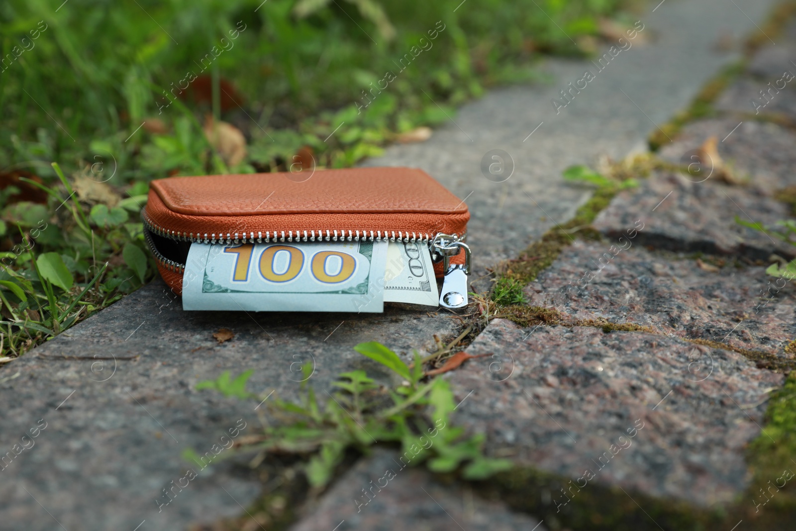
**Question:** What's the distance from my viewpoint to pixel [212, 420]? Tell me briefly.
**Answer:** About 26.5 cm.

**Question:** For this image, determine the depth of the small green weed at [368, 421]. Tell me briefly.
**Answer:** 26.3 cm from the camera.

**Question:** Can you tell how far the silver zipper slider is from the camera? Answer in a sentence.
**Answer:** The camera is 32.9 cm from the silver zipper slider.

**Question:** Does the 100 dollar bill at [286, 276] fall at a range of less than 48 cm from the camera?
**Answer:** yes

**Question:** Report the point-to-point distance between the metal zipper at [237, 238] and the granite paving slab at [615, 407]. Tell me briefly.
**Answer:** Close to 13.1 cm.

**Question:** How far does the camera sit from the metal zipper? Tell me briefly.
**Answer:** 30.8 cm, roughly.

